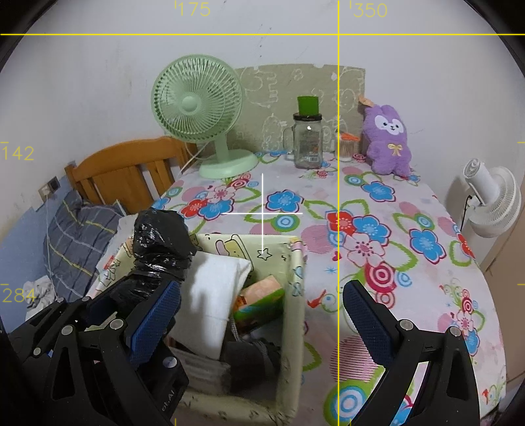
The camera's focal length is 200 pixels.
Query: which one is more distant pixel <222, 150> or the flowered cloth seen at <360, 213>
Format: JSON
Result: {"estimate": "pixel <222, 150>"}
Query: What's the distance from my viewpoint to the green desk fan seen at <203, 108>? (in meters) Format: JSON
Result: {"estimate_m": 0.362}
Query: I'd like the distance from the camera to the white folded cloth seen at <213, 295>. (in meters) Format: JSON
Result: {"estimate_m": 0.150}
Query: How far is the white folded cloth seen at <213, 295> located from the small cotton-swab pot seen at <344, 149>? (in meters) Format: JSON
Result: {"estimate_m": 0.522}
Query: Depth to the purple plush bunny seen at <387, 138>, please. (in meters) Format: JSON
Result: {"estimate_m": 0.418}
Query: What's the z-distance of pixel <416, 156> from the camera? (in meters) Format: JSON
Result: {"estimate_m": 0.523}
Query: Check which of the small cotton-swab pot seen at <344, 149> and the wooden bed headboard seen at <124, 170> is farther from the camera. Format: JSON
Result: {"estimate": "wooden bed headboard"}
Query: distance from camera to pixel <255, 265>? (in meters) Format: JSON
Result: {"estimate_m": 0.200}
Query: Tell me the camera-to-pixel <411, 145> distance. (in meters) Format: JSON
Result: {"estimate_m": 0.504}
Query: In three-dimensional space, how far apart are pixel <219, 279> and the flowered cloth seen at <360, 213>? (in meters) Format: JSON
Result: {"estimate_m": 0.299}
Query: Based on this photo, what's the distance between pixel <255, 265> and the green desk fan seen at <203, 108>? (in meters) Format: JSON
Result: {"estimate_m": 0.346}
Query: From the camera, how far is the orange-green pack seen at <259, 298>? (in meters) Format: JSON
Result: {"estimate_m": 0.175}
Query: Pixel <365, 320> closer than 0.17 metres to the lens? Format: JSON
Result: {"estimate": true}
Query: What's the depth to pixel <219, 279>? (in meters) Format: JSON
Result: {"estimate_m": 0.156}
